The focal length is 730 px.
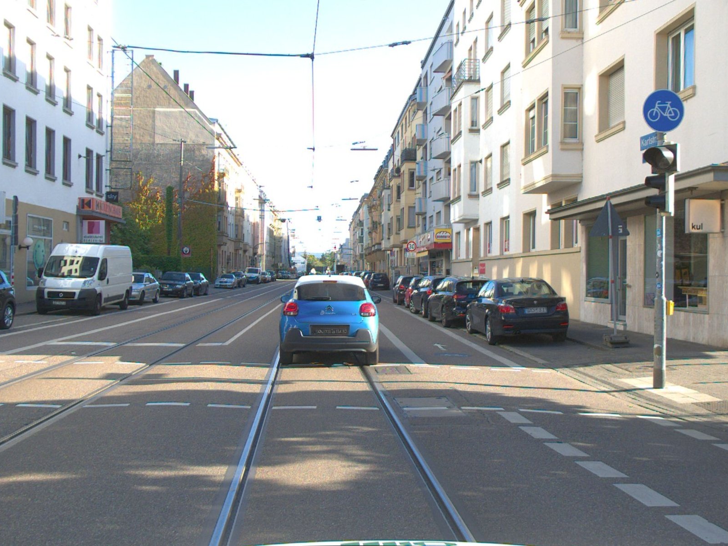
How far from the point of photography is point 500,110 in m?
33.0

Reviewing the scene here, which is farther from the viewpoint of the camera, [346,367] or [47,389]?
[346,367]

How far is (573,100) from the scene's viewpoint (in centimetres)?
2288

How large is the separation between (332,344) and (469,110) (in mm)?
28450

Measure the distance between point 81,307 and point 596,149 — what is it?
17501mm

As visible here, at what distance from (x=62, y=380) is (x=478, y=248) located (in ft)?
101

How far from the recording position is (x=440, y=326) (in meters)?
22.1

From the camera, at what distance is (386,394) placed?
942cm

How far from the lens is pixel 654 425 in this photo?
26.3 feet

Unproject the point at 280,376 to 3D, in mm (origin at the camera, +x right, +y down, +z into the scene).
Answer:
(-1275, 1509, 11195)

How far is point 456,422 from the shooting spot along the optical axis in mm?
7713

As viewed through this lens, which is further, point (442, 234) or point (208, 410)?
point (442, 234)

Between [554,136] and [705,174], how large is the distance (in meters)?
9.43

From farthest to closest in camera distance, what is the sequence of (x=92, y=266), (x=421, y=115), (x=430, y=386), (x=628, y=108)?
(x=421, y=115) → (x=92, y=266) → (x=628, y=108) → (x=430, y=386)

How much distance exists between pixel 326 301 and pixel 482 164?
26.7 meters

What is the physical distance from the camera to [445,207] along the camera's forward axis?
161 feet

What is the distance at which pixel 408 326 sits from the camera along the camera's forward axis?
70.9ft

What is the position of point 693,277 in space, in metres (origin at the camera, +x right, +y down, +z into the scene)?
(8.33, 0.11, 18.64)

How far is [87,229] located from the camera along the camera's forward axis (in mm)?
36017

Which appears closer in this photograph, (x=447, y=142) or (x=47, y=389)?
(x=47, y=389)

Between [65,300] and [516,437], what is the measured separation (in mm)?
21505

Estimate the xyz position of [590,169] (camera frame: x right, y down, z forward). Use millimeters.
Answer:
(6782, -2959, 21990)

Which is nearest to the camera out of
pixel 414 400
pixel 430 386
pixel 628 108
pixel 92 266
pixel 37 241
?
pixel 414 400
